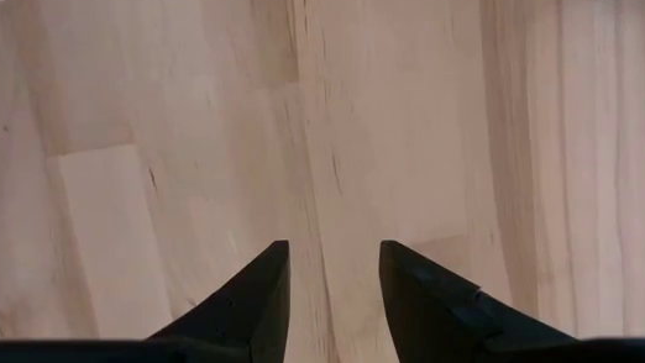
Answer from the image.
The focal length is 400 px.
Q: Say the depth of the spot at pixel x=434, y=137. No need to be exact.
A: 24 cm
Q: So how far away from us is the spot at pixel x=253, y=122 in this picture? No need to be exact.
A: 22 cm
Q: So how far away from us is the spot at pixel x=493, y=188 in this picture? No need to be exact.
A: 25 cm
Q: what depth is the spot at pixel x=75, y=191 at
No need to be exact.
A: 21 cm
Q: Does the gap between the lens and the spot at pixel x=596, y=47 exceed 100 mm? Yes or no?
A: yes
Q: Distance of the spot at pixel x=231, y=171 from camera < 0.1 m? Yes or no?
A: no
